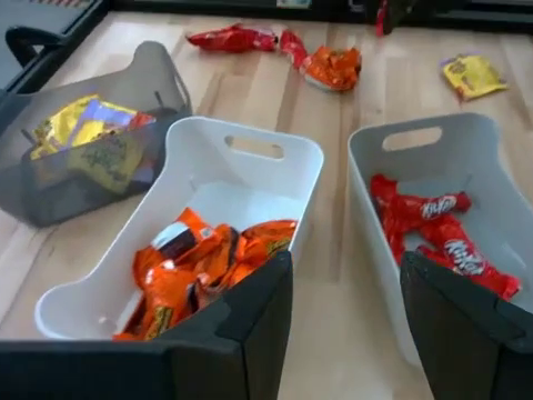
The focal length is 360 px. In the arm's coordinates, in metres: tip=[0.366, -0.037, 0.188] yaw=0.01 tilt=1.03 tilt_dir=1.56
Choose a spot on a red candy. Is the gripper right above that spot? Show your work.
Red candy: pixel (443, 232)
Spot straight below the gripper: (323, 395)
Offset right in the picture: about 0.106 m
Offset up in the picture: about 0.125 m
Picture right, in the arm's axes = (cos(yaw), sin(yaw)) = (cos(0.01), sin(0.01)) = (1.000, 0.010)
Picture up, in the arm's axes = (-sin(yaw), cos(yaw)) = (-0.010, 1.000)
Move = offset right * picture right + offset up * picture up = 0.106 * (1.000, 0.010) + 0.125 * (-0.010, 1.000) = (0.105, 0.126) m
New position = tip + move = (0.366, -0.037) + (0.105, 0.126) = (0.471, 0.089) m
Distance to move = sqrt(0.105^2 + 0.126^2) = 0.164 m
Lined up (within 0.02 m)? 0.164 >= 0.02, so no
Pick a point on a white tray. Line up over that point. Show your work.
White tray: pixel (243, 188)
Spot straight below the gripper: (323, 395)
Offset right in the picture: about -0.078 m
Offset up in the picture: about 0.186 m
Picture right, in the arm's axes = (cos(yaw), sin(yaw)) = (cos(0.01), sin(0.01)) = (1.000, 0.010)
Picture up, in the arm's axes = (-sin(yaw), cos(yaw)) = (-0.010, 1.000)
Move = offset right * picture right + offset up * picture up = -0.078 * (1.000, 0.010) + 0.186 * (-0.010, 1.000) = (-0.080, 0.185) m
New position = tip + move = (0.366, -0.037) + (-0.080, 0.185) = (0.286, 0.148) m
Distance to move = sqrt((-0.080)^2 + 0.185^2) = 0.202 m
Already lined up (within 0.02 m)? 0.202 >= 0.02, so no
